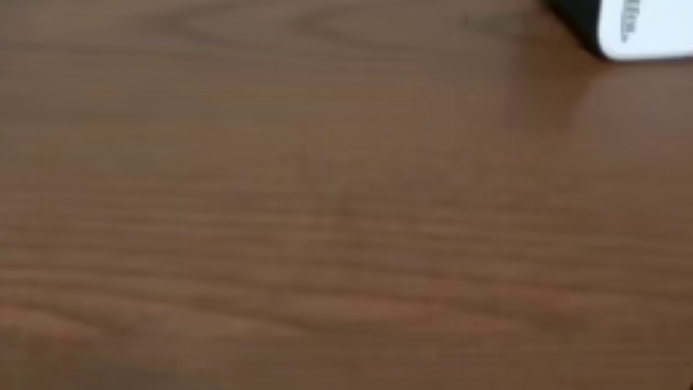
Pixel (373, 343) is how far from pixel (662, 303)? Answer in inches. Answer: ~4.6 in
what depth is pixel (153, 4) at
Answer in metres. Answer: ~0.528 m
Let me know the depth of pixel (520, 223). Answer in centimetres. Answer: ~38.7 cm
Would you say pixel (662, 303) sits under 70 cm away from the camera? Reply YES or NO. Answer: YES
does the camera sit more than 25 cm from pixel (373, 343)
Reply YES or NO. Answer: YES
